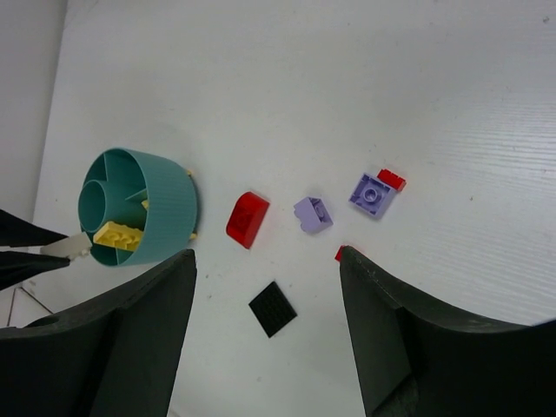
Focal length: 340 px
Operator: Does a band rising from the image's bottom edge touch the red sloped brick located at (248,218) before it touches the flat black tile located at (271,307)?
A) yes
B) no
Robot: B) no
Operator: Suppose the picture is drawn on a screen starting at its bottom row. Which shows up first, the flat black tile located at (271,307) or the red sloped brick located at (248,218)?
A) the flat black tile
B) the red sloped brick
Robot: A) the flat black tile
